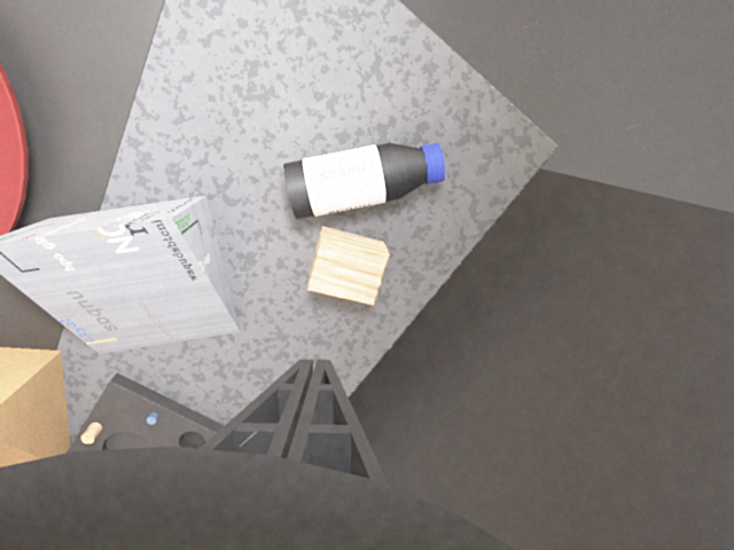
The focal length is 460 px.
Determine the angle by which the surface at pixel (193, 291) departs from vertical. Around 54°
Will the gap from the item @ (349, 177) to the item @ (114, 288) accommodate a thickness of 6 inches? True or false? False
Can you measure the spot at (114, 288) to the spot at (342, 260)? Around 7 inches
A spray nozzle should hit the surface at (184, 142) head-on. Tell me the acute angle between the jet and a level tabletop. Around 90°
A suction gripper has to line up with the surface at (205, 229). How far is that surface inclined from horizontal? Around 90°
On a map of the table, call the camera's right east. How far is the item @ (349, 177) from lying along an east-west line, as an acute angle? Around 10°
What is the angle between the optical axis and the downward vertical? Around 19°
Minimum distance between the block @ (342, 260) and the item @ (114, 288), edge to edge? Around 3 inches
